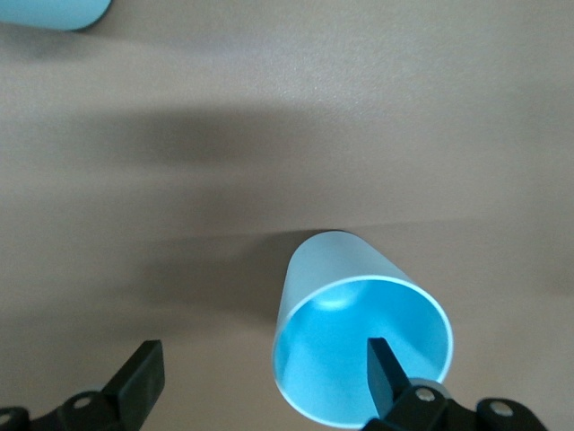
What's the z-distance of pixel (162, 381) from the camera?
Approximately 14.9 centimetres
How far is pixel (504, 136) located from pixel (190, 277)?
Approximately 20.9 centimetres
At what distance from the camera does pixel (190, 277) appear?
Approximately 22.4 centimetres
